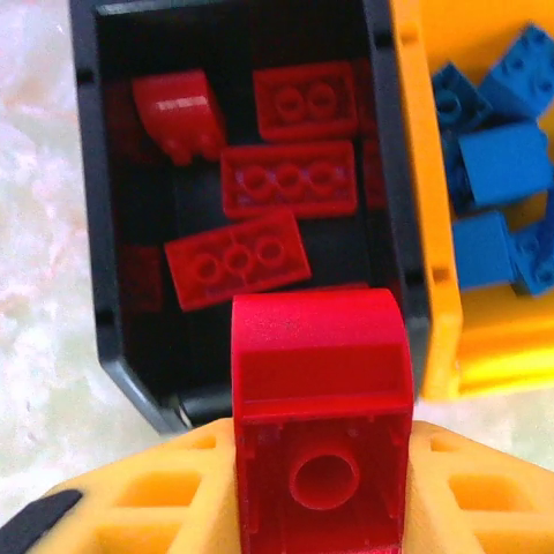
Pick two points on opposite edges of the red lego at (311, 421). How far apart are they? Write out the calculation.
True size ≈ 3.0 cm
Edges: (234, 423), (409, 420)
Size in pixels = sqrt((409 - 234)^2 + (423 - 420)^2) = 175 px
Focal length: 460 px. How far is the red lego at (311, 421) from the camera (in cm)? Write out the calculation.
Distance = focal length * true size / size in pixels = 460 * 3.0 / 175 = 7.9 cm
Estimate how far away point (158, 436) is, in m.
0.237
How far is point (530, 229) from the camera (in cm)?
22.0
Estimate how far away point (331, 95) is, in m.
0.222
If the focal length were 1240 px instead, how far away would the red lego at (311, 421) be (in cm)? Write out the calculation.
Distance = focal length * true size / size in pixels = 1240 * 3.0 / 175 = 21.3 cm
